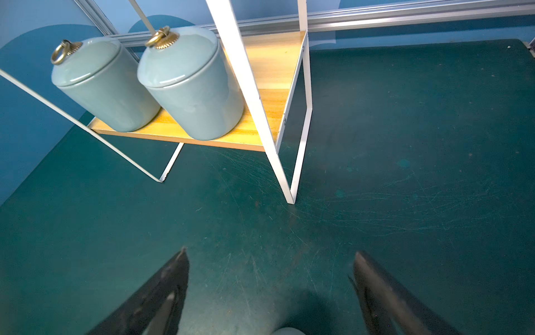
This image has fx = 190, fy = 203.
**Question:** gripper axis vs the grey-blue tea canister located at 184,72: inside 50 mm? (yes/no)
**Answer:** No.

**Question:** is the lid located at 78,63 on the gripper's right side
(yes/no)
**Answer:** No.

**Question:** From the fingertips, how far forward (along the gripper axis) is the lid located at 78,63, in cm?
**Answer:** Roughly 14.8 cm.

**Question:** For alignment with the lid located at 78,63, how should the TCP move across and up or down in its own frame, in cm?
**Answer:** 19.5 cm to the left; 8.5 cm up.

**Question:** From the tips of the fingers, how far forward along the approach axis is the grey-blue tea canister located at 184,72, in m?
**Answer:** Roughly 0.103 m.

